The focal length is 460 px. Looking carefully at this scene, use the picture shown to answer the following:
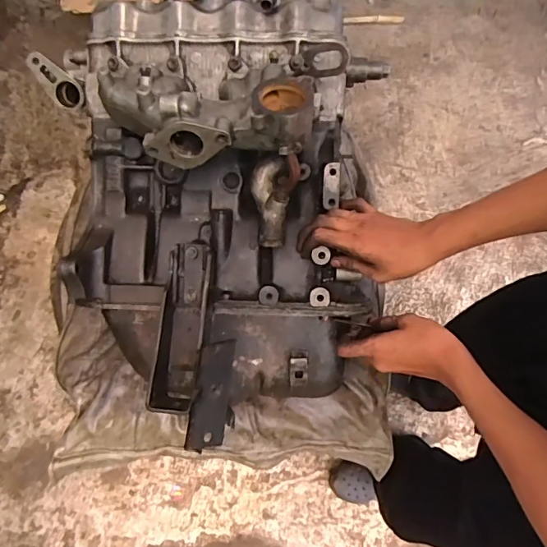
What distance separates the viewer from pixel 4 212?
1.359m

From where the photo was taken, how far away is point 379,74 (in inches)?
23.67

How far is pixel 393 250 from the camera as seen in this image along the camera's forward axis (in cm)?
48.3

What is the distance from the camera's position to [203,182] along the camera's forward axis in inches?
22.60

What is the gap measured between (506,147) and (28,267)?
1.431 m

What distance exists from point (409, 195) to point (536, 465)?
1064 millimetres

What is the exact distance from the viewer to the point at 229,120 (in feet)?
1.560

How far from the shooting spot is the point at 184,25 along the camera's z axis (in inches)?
21.78

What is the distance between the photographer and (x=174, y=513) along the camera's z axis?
3.853ft

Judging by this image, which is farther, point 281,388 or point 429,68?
point 429,68

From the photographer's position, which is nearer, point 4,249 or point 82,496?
point 82,496

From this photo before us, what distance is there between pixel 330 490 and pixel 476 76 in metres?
1.259

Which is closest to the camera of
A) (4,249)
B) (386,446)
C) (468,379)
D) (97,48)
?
(468,379)

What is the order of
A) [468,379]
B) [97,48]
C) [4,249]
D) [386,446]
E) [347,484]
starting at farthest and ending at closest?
1. [4,249]
2. [347,484]
3. [386,446]
4. [97,48]
5. [468,379]

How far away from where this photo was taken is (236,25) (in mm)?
548

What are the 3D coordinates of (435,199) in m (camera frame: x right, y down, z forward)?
(0.467, -0.211, 1.337)

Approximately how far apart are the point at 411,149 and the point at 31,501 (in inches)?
55.18

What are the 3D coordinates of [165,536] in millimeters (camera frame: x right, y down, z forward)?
(-264, 644, 1137)

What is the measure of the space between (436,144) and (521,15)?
0.518 m

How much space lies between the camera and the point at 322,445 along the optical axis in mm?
684

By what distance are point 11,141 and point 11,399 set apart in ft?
2.446

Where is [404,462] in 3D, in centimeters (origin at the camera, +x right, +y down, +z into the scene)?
(23.4, 33.9, 83.2)

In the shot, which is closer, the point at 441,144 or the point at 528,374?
the point at 528,374
